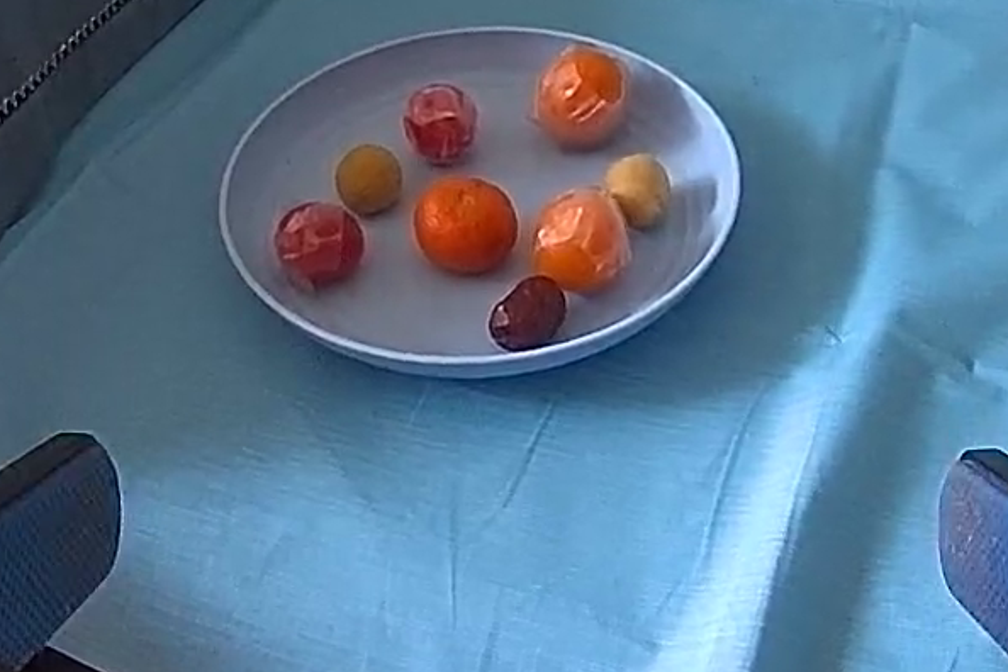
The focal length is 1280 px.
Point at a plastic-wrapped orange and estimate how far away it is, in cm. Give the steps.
Location: (584, 246)
Opposite edges: (582, 189), (582, 294)
Apparent size = 294 − 189 = 105 px
Actual size ≈ 3.8 cm
Depth = focal length × actual size / apparent size = 1280 × 3.8 / 105 = 46.3 cm
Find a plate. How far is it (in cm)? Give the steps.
Location: (404, 316)
Opposite edges: (221, 202), (737, 202)
Apparent size = 737 − 221 = 516 px
Actual size ≈ 19.8 cm
Depth = focal length × actual size / apparent size = 1280 × 19.8 / 516 = 49.1 cm
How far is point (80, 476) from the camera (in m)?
0.119
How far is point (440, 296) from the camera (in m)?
0.465
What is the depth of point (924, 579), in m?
0.360
